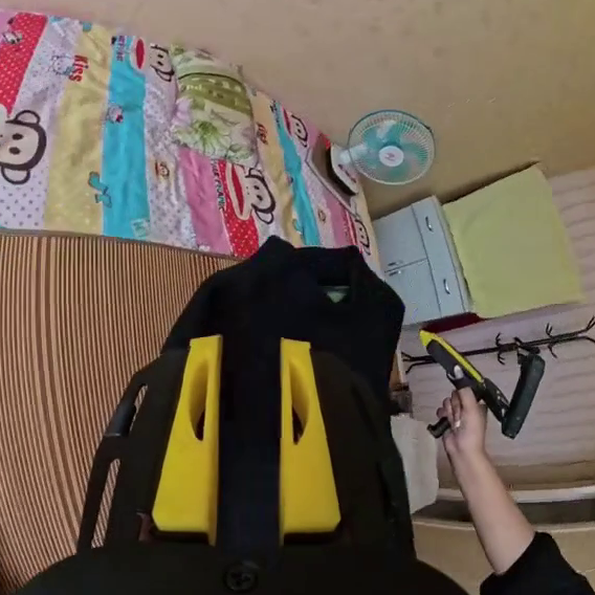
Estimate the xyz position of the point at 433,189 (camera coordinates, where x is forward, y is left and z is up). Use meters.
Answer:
(2.126, -1.050, 0.851)

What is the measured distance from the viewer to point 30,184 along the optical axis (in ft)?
1.28

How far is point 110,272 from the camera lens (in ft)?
1.58

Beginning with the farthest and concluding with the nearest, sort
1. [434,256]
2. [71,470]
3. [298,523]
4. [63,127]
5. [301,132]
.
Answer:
[434,256], [301,132], [63,127], [71,470], [298,523]

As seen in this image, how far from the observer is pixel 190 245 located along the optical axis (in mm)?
659

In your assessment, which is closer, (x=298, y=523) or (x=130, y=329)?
(x=298, y=523)

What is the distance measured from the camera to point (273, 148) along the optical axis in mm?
1055

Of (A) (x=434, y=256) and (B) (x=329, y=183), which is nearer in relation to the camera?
(B) (x=329, y=183)

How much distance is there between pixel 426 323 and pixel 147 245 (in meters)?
2.14

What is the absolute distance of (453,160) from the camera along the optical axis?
1.78m

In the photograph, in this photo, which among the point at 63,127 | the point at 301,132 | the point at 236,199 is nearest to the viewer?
the point at 63,127

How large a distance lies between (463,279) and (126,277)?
2.23m

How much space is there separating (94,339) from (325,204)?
102.7 cm

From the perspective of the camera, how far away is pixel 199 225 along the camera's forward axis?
0.70 meters

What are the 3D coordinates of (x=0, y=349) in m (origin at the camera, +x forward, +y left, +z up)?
(0.294, 0.447, -0.058)

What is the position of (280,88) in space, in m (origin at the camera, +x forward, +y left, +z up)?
(1.106, 0.042, 0.893)

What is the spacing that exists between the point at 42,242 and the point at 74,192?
131mm

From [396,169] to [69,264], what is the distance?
1289 millimetres

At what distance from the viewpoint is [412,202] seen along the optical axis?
89.91 inches

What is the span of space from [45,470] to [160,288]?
40.6 centimetres

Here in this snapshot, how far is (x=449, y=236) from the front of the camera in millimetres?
2143

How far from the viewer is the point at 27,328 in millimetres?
338
